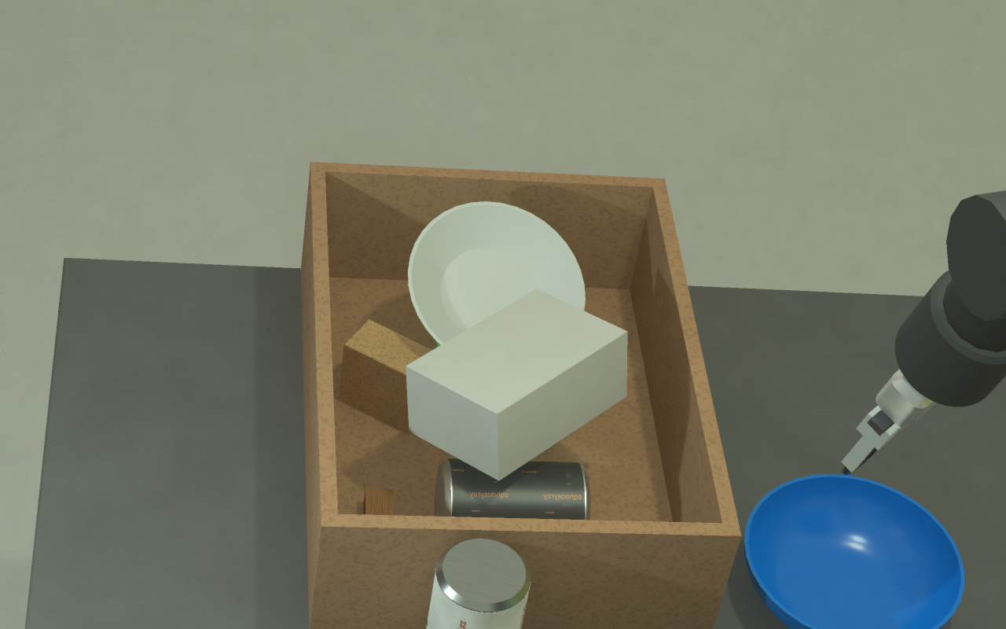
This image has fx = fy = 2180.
| distance camera to the bowl seen at (x=851, y=557) (m) | 1.71 |
| the plate seen at (x=486, y=266) camera range (m) | 1.77 |
| the box seen at (x=516, y=383) depth from viewpoint (m) | 1.59 |
| sensor-to-point (x=320, y=272) distance (m) | 1.70 |
| point (x=424, y=169) or point (x=897, y=400) farther away | point (x=424, y=169) |
